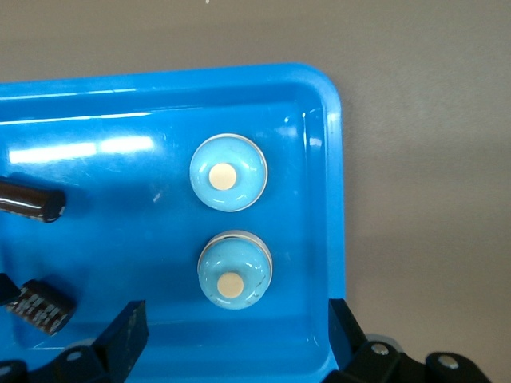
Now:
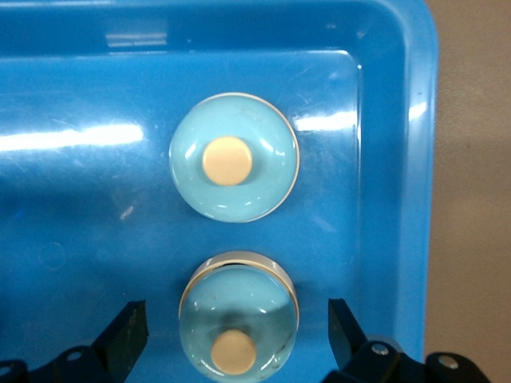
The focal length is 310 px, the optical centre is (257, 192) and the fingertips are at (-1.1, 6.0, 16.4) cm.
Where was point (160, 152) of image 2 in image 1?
[182, 168]
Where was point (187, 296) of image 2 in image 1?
[202, 256]
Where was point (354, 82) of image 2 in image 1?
[300, 123]
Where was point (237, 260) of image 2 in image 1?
[232, 234]
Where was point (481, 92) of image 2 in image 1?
[381, 125]
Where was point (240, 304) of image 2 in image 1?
[234, 259]
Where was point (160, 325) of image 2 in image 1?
[186, 279]
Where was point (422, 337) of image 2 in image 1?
[344, 279]
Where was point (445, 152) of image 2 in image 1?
[361, 163]
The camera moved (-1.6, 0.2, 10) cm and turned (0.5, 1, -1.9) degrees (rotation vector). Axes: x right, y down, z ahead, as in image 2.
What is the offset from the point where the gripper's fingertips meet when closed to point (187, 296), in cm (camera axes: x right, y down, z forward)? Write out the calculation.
In image 1: (202, 256)
Lens distortion: small
Without the rotation = (202, 256) rotated by (-0.5, -1, 1.9) degrees = (194, 257)
Disparity in y = 257 - 296 = -39 px
Pixels from centre = 257 - 192 = 65 px
Depth = (focal length × move down - pixels from centre × move ahead) / disparity = (310 × 0.2 - 65 × 10) / (-39) = (62 - 650) / (-39) = -588 / (-39) = 15.1 cm
Right of the camera = (x - centre x) × depth / focal length = (187 - 257) × 15.1 / 310 = -3.4 cm
Down from the camera = (y - centre y) × depth / focal length = (296 - 192) × 15.1 / 310 = 5.1 cm
Offset = (right, down, depth) - fingertips = (-3.4, 5.1, 15.1) - (-1.1, 6.0, 16.4) = (-2.3, -0.9, -1.3) cm
Between the fingers? maybe
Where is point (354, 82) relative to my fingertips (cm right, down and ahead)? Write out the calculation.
In image 1: (300, 123)
Lens distortion: small
Without the rotation = (300, 123) rotated by (-0.5, -1, 1.9) degrees = (297, 127)
Disparity in x = 297 - 354 = -57 px
Pixels from centre = 297 - 257 = 40 px
Depth = (focal length × move right - pixels from centre × move ahead) / disparity = (310 × (-1.6) - 40 × 10) / (-57) = (-496 - 400) / (-57) = -896 / (-57) = 15.7 cm
Right of the camera = (x - centre x) × depth / focal length = (354 - 257) × 15.7 / 310 = 4.9 cm
Down from the camera = (y - centre y) × depth / focal length = (82 - 192) × 15.7 / 310 = -5.6 cm
Offset = (right, down, depth) - fingertips = (4.9, -5.6, 15.7) - (-1.1, 6.0, 16.4) = (6.0, -11.6, -0.7) cm
Between the fingers? no
